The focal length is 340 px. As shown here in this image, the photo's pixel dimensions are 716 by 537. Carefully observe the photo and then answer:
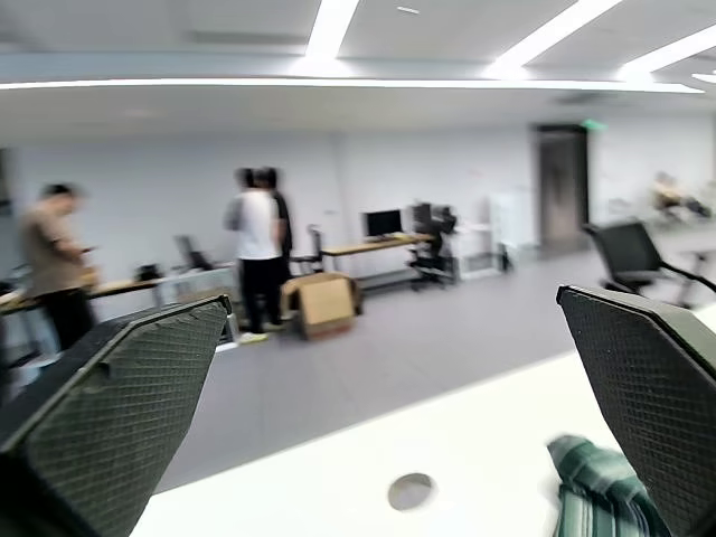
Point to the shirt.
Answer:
[593, 492]

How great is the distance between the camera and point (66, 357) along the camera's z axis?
0.202ft

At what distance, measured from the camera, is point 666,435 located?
0.06m

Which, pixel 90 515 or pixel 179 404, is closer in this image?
pixel 90 515

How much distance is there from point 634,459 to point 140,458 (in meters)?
0.10

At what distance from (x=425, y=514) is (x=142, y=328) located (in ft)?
1.17

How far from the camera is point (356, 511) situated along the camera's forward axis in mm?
344

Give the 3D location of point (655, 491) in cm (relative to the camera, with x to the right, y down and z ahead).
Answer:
(5.7, 4.1, 6.6)

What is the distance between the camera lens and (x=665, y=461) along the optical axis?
6.3cm

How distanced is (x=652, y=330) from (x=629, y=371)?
0.040 ft

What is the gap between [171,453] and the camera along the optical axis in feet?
0.25

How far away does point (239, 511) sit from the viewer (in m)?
0.36

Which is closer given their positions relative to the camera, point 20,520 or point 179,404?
point 20,520

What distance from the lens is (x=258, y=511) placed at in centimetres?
35.5

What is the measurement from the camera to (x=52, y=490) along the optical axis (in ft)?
0.15

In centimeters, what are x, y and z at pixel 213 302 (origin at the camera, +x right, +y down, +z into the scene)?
(-4.2, 0.4, 9.2)

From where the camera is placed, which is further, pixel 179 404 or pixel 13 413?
pixel 179 404
